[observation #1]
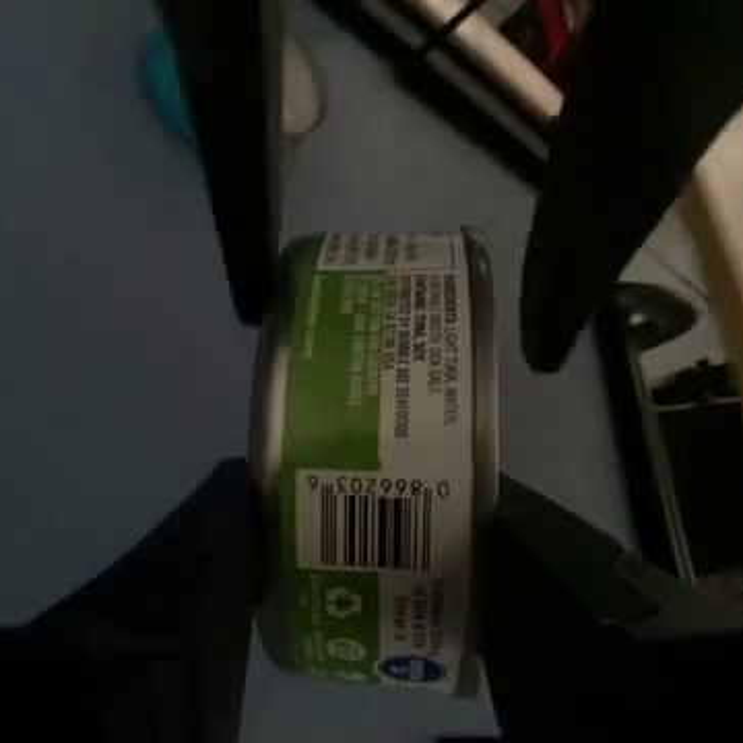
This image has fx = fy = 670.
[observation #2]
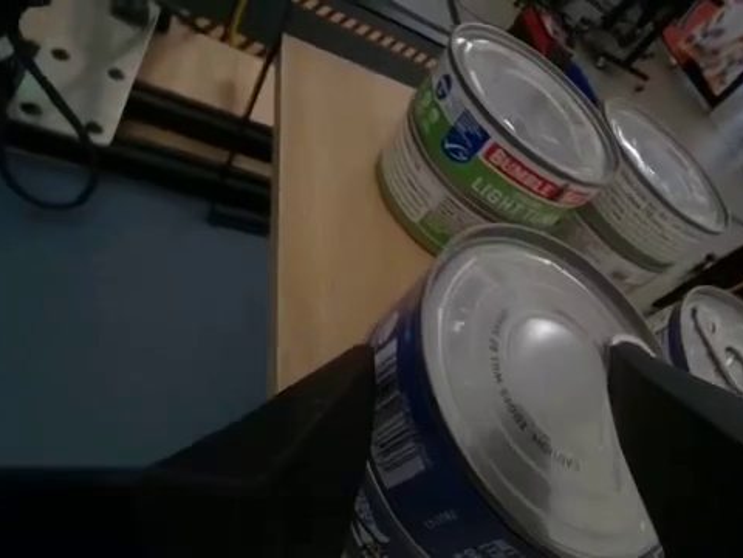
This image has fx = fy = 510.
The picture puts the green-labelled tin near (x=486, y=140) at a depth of 17 cm.
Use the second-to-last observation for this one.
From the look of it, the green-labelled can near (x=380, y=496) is 9 cm from the camera.
